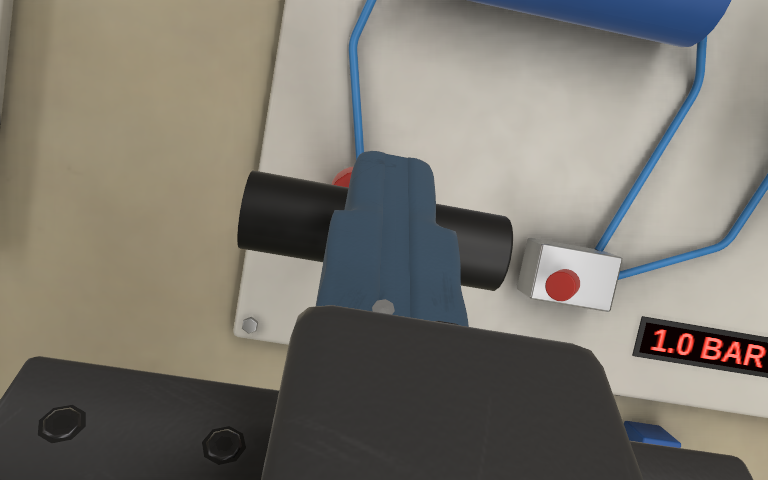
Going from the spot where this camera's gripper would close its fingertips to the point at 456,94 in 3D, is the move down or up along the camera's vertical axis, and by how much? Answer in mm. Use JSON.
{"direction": "up", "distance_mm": 91}

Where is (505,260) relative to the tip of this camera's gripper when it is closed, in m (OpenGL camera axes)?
(0.035, -0.017, -0.014)

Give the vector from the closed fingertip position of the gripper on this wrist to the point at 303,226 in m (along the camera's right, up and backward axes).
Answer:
(-0.023, -0.007, -0.008)

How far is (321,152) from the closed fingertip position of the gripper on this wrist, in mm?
259

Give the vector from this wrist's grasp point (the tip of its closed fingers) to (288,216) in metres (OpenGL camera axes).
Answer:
(-0.028, -0.005, -0.007)

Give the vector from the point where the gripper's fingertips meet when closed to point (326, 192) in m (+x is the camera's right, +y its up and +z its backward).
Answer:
(-0.017, 0.003, -0.012)

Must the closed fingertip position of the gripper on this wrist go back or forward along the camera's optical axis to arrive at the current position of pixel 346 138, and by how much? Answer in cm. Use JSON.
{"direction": "forward", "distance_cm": 25.0}

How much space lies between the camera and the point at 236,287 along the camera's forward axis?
1.426 feet

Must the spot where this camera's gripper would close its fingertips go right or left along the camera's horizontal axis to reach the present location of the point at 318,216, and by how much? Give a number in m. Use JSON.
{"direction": "left", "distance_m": 0.019}

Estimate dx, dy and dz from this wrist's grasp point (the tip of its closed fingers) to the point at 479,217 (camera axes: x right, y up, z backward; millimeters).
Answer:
(28, -4, -18)

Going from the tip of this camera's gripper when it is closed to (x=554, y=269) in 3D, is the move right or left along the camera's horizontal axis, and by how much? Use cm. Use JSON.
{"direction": "right", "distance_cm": 11.7}

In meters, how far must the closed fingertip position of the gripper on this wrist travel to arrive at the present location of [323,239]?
0.023

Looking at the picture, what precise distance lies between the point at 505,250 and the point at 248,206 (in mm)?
76

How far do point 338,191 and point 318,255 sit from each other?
0.065 ft

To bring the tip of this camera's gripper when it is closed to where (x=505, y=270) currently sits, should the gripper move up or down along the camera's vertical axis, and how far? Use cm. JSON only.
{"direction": "down", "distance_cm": 2.0}

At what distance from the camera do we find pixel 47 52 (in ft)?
1.321

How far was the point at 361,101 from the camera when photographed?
406 mm

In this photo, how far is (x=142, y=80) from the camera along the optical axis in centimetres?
41.0

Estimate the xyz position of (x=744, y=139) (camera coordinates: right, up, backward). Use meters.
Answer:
(0.267, 0.075, -0.430)
